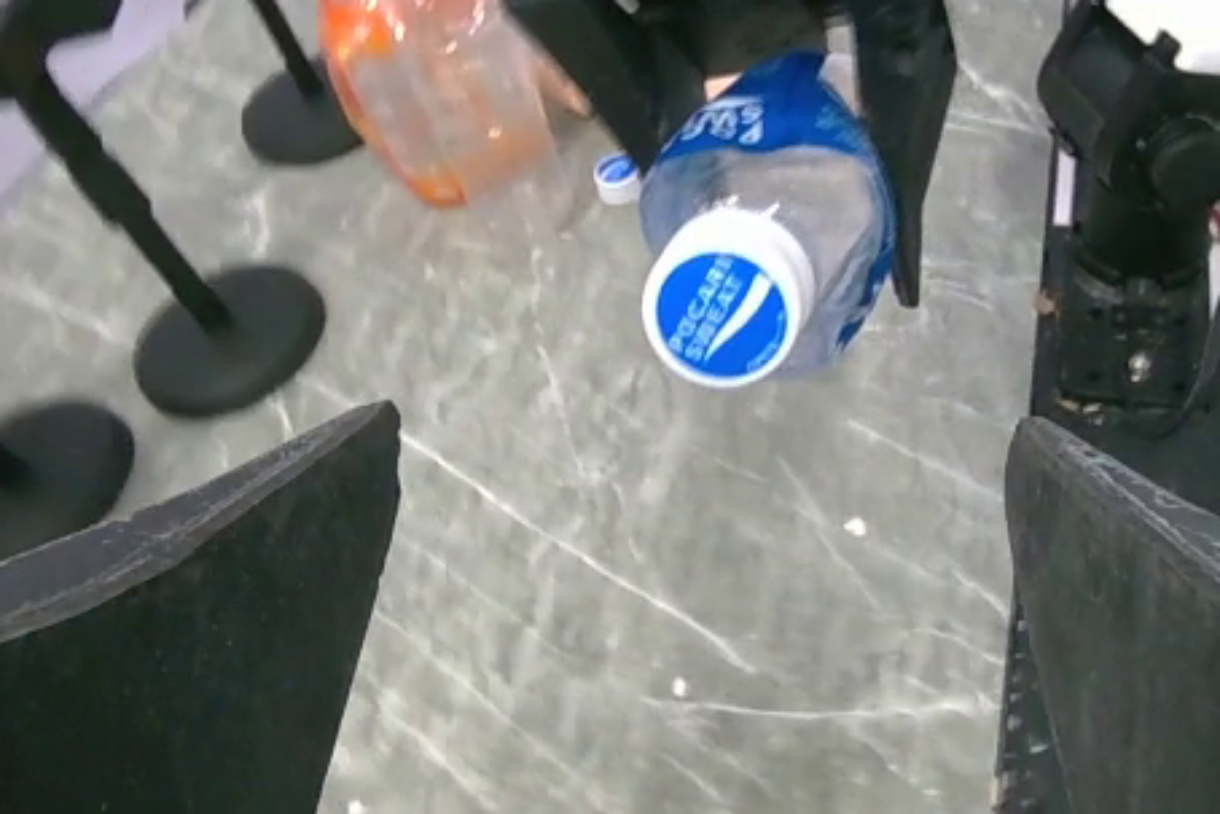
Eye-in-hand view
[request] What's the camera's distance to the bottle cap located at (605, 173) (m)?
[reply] Maybe 0.651 m.
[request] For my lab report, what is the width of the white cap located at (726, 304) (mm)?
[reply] It's about 29 mm across.
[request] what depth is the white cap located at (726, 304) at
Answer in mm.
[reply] Maybe 191 mm.
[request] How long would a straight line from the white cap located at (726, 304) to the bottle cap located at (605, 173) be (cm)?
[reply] The distance is about 47.5 cm.
